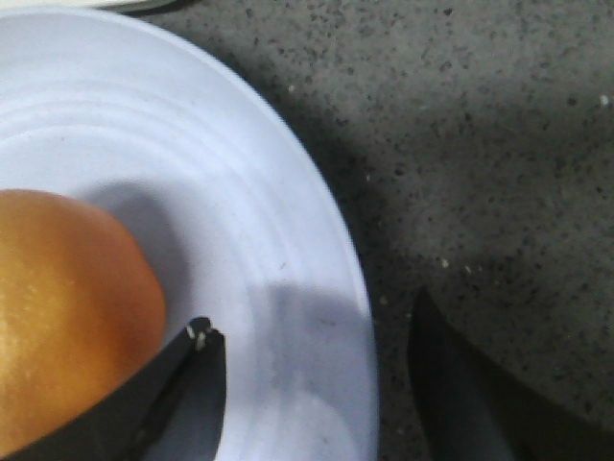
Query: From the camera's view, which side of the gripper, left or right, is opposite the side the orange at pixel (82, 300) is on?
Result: right
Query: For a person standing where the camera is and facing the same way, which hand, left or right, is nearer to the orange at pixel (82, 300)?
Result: left
